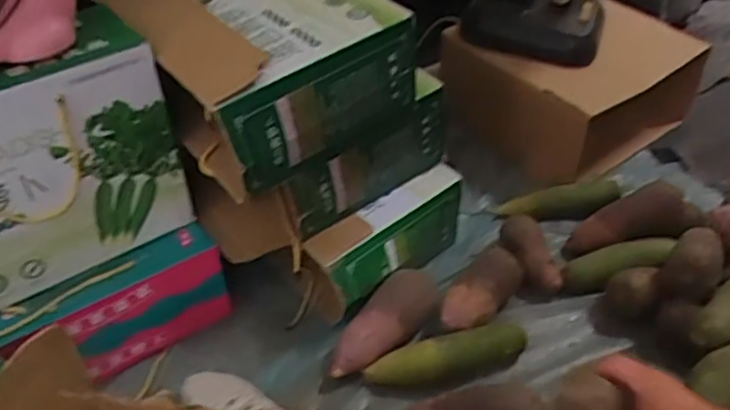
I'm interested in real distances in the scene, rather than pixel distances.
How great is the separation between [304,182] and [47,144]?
0.291 meters

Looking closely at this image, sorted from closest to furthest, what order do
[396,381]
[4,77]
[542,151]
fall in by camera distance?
[4,77] → [396,381] → [542,151]

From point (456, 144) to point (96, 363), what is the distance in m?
0.741

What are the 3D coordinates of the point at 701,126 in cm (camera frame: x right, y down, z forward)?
(65.2, -15.2, 126.2)

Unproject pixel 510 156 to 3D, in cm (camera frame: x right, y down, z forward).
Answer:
(28.4, -9.3, 126.5)

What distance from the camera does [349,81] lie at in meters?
0.737

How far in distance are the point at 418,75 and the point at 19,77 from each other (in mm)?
483

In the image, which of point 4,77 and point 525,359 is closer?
point 4,77

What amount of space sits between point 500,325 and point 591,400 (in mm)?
371

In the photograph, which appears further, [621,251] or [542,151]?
[542,151]

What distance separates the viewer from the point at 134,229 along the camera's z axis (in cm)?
84.0

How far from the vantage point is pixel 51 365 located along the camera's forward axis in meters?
0.361

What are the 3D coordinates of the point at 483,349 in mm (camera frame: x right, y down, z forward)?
(159, 193, 872)

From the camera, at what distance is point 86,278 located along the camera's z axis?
814 mm

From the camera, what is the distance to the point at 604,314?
92.9 cm

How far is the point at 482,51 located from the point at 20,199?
79.6 cm

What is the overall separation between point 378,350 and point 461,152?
536 mm

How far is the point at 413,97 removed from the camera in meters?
0.858

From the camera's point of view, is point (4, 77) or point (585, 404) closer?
point (585, 404)

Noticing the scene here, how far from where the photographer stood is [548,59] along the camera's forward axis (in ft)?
3.860

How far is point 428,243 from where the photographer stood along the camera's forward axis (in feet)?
3.184

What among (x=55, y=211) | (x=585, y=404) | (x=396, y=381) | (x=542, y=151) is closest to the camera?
(x=585, y=404)

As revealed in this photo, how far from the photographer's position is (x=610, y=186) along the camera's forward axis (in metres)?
1.136
